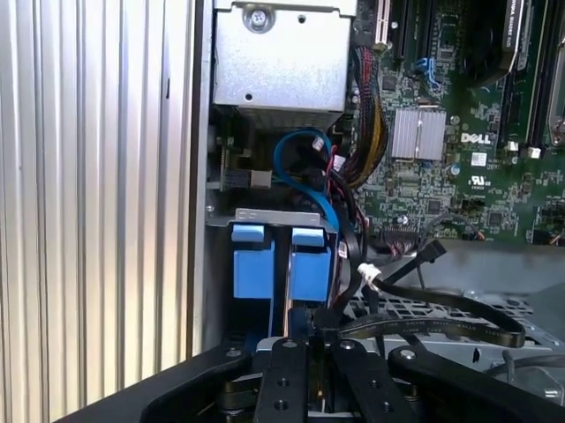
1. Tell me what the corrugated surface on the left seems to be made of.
Ribbed metal
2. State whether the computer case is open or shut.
The computer case is open, with its insides exposed.
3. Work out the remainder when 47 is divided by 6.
5
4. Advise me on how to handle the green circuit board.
Hold it by the edges and avoid static.
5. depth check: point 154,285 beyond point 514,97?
Yes
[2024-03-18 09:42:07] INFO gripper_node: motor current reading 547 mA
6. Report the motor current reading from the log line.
547 mA
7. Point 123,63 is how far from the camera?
~32.0 cm
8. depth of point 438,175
~31.2 cm
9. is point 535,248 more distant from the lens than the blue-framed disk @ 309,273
Yes
